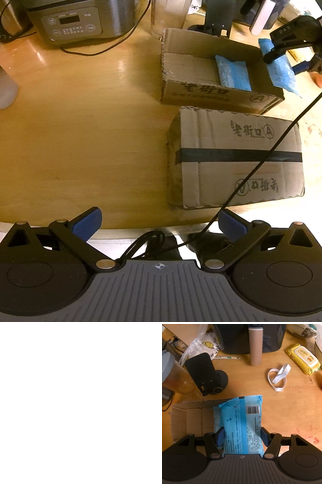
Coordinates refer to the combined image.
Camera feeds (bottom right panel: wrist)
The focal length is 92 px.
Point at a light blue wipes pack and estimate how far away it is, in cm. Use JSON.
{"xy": [242, 417], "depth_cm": 13.1}
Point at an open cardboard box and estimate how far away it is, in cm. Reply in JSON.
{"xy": [193, 420], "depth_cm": 27.2}
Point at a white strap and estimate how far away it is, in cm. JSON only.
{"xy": [278, 378], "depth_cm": 25.1}
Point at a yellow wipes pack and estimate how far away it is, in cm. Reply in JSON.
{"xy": [302, 358], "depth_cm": 24.3}
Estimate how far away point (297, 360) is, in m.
0.260
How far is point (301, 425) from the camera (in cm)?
24.4
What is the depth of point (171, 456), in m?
0.044
